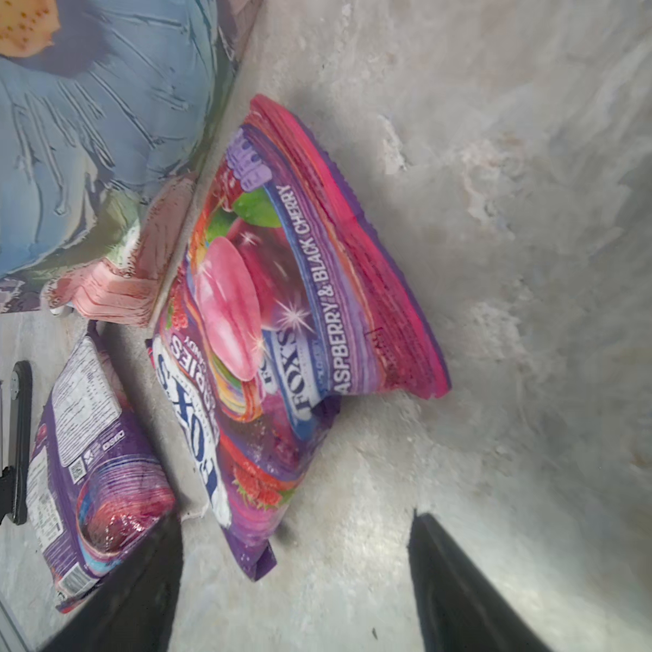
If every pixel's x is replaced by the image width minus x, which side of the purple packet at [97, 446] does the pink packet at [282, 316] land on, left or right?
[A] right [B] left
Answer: [B]
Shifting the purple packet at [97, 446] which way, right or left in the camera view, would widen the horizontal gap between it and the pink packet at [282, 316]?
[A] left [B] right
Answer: [A]
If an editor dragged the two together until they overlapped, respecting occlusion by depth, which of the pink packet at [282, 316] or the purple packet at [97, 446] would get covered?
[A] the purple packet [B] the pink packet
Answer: [A]
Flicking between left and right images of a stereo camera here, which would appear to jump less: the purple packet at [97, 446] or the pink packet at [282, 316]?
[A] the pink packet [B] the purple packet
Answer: [B]
